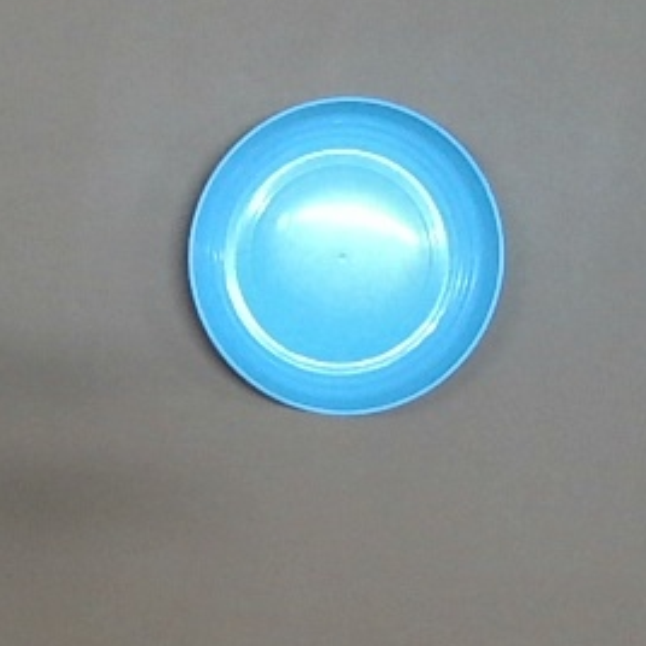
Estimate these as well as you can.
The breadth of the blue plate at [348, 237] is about 19.7 cm.
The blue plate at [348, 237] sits 59.6 cm from the camera.
